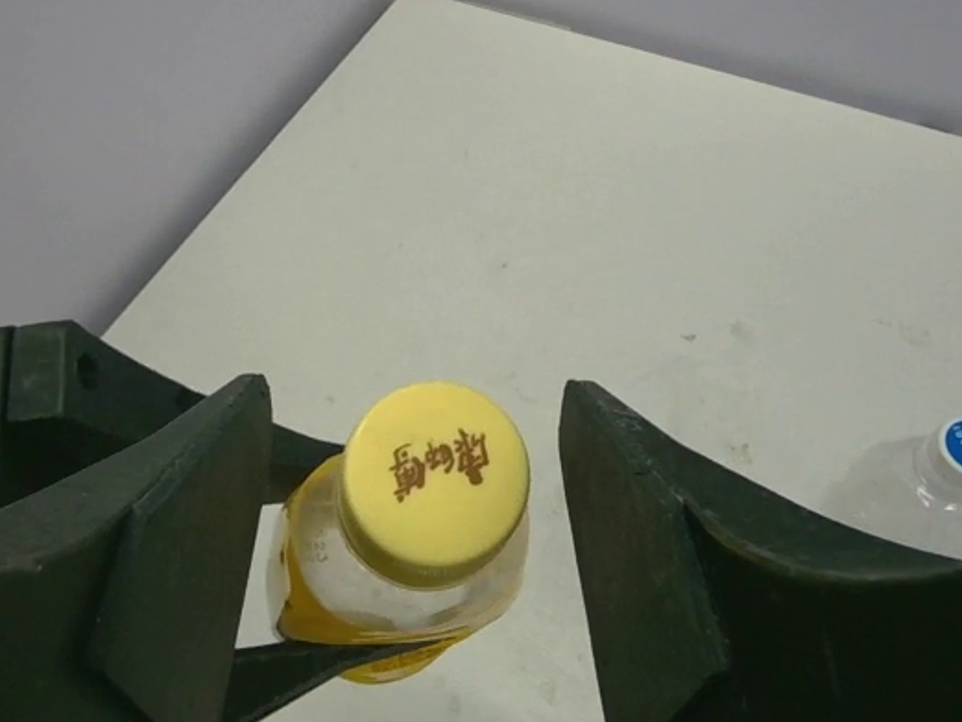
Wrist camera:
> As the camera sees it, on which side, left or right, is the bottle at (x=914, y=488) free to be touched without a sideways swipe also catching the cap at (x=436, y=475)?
right
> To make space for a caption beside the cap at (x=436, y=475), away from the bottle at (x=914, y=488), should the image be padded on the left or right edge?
left
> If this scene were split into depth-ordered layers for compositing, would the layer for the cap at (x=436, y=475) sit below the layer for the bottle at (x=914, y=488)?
no
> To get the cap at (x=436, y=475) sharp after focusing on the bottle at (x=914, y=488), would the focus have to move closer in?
yes
